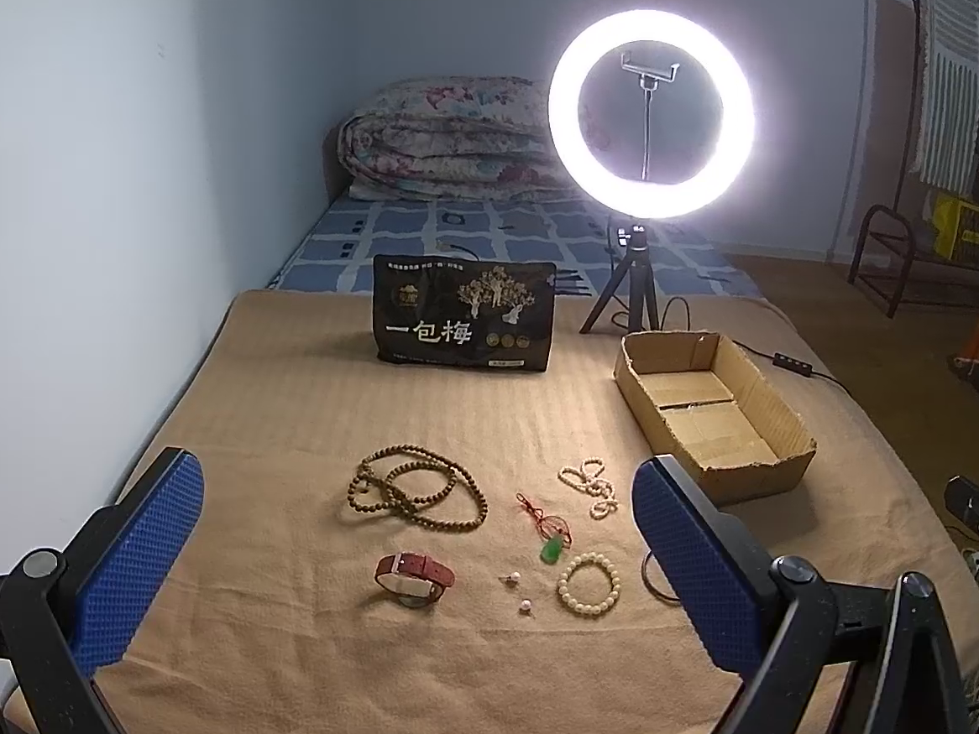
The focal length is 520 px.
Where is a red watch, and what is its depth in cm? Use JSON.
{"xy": [413, 576], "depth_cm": 36.1}
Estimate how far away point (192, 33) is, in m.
0.597
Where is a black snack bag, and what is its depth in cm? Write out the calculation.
Pixel: (446, 311)
Edge pixels: (373, 307), (552, 317)
Apparent size = √((552 − 373)² + (317 − 307)²) = 179 px
True size ≈ 23.3 cm
Depth = focal length × true size / apparent size = 520 × 23.3 / 179 = 67.7 cm
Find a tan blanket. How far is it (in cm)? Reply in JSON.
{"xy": [269, 671], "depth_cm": 31.9}
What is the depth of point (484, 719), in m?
0.286
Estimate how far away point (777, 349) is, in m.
0.693
